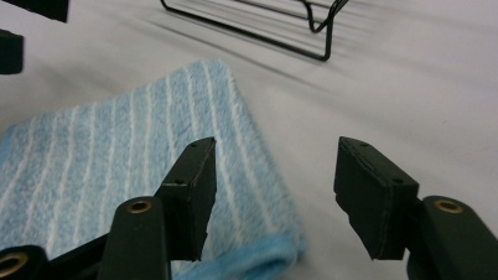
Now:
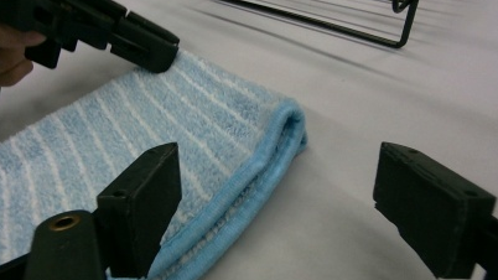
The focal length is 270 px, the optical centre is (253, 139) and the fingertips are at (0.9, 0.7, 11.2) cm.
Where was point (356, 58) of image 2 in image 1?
[289, 70]
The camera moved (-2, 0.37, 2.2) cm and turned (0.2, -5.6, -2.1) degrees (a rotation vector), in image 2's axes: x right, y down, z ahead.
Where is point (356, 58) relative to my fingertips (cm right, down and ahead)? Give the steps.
Match in image 1: (289, 70)
Lens distortion: small
With the camera's turn undone = (289, 70) rotated by (-0.2, 5.6, 2.1) degrees = (319, 72)
Shift in x = 319 - 356 = -37 px
Pixels from centre = 319 - 253 = 66 px
Depth = (focal length * move right - pixels from centre * move ahead) / shift = (270 * (-2) - 66 * 2.2) / (-37) = (-540 - 145.2) / (-37) = -685.2 / (-37) = 18.5 cm
Right of the camera = (x - centre x) * depth / focal length = (356 - 253) * 18.5 / 270 = 7.1 cm
Down from the camera = (y - centre y) * depth / focal length = (58 - 139) * 18.5 / 270 = -5.5 cm
Offset = (right, down, depth) - fingertips = (7.1, -5.5, 18.5) - (0.9, 0.7, 11.2) = (6.2, -6.2, 7.3) cm
Between the fingers? no
